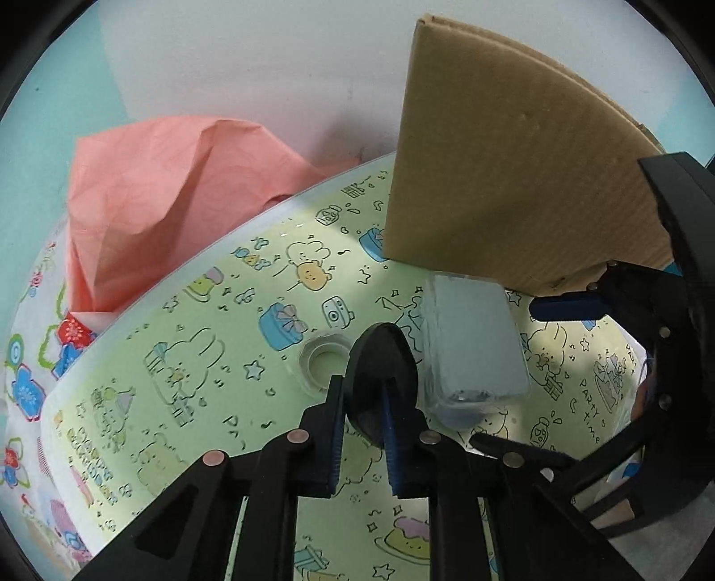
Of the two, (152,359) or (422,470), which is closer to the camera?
(422,470)

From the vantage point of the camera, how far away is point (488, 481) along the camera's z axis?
0.065 meters

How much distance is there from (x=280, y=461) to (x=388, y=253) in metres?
0.158

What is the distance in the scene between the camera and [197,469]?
0.205 ft

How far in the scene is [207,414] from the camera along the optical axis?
13.7 cm

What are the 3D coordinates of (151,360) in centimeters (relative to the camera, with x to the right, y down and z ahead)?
(-13.5, 3.9, 13.9)

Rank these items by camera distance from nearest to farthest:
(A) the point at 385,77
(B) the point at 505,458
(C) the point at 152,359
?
(B) the point at 505,458 → (C) the point at 152,359 → (A) the point at 385,77

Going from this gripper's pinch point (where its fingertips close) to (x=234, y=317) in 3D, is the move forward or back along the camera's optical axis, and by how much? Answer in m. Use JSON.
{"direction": "forward", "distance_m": 0.037}

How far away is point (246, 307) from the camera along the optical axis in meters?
0.171

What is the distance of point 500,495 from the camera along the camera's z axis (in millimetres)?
58

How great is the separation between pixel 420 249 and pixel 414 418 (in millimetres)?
119

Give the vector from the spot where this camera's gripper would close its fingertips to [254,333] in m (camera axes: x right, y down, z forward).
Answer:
(-0.066, -0.014, 0.035)

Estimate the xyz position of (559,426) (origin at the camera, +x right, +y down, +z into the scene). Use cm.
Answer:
(16.2, 10.1, 16.1)

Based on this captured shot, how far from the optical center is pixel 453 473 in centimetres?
6.4

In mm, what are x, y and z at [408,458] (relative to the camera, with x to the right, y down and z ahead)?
(16, 50, 76)

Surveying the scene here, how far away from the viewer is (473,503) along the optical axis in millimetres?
52

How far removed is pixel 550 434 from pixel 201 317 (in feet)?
0.889

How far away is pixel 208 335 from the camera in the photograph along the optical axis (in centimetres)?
15.8

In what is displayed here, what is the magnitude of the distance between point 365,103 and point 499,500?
344 mm

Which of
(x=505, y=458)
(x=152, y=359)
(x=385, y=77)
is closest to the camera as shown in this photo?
(x=505, y=458)

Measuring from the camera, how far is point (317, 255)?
19.9cm

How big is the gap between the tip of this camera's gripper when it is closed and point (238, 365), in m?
0.078

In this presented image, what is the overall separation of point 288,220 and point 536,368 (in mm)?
228

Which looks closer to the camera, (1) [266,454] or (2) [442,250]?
(1) [266,454]

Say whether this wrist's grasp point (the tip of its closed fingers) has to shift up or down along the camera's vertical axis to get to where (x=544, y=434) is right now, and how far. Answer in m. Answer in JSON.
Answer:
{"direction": "down", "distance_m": 0.067}

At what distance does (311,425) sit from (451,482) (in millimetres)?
53

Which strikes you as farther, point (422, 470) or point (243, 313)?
point (243, 313)
